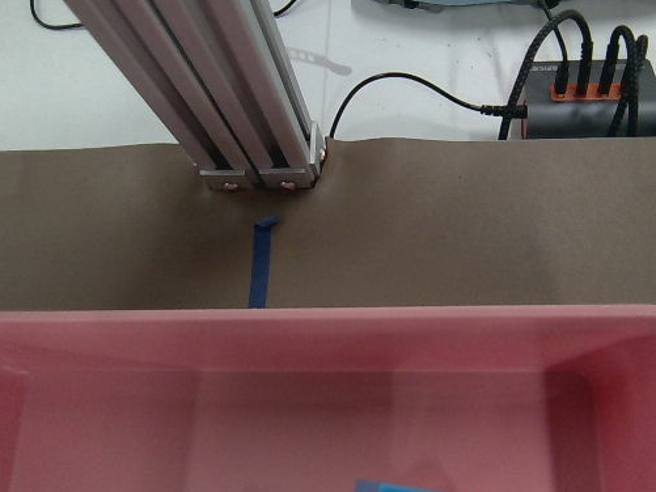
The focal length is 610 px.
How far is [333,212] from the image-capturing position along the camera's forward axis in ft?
1.137

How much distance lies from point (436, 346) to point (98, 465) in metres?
0.192

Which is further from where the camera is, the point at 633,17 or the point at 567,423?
the point at 633,17

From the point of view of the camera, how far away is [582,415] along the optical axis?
0.951ft

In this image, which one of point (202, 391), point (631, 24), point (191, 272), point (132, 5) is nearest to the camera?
point (132, 5)

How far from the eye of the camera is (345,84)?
0.499 metres

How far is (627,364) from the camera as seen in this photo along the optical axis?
24.5cm

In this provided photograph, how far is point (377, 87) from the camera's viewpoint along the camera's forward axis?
1.609 ft

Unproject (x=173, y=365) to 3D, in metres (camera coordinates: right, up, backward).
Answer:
(-0.082, -0.064, -0.325)

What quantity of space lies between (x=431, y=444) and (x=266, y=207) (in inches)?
6.28

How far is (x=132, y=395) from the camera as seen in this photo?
330 mm

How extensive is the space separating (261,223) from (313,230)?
30 mm

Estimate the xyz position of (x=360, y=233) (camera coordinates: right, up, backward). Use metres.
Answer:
(0.018, 0.007, -0.340)

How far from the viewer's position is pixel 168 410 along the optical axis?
32.5cm

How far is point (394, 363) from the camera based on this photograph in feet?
0.970

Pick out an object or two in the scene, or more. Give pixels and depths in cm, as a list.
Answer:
- aluminium post (216, 88): 26.3 cm

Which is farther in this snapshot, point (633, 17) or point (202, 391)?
point (633, 17)
